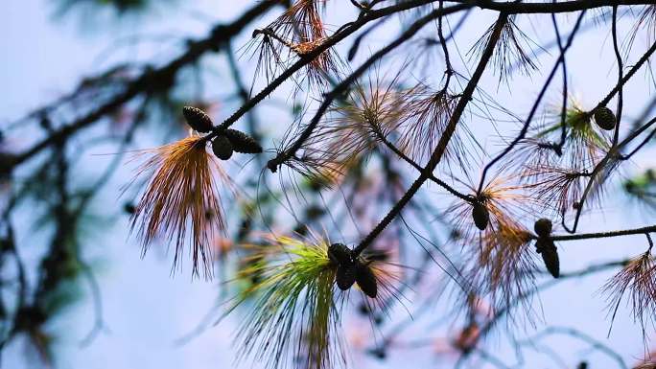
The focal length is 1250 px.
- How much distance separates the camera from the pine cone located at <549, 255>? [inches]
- The depth of the pine cone located at <549, 255> is 60.7 in.
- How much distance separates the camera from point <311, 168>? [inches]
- The depth of point <311, 168> is 61.2 in.
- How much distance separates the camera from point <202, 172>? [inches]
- The depth of point <202, 172> is 61.8 in.
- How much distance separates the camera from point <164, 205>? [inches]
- The depth of point <164, 205> is 61.3 in.
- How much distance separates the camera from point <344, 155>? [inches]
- The depth of point <344, 155> is 63.0 in.
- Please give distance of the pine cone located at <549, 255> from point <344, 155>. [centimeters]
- A straight line from the pine cone located at <549, 255> to point <344, 155> would be 28.6 cm long.
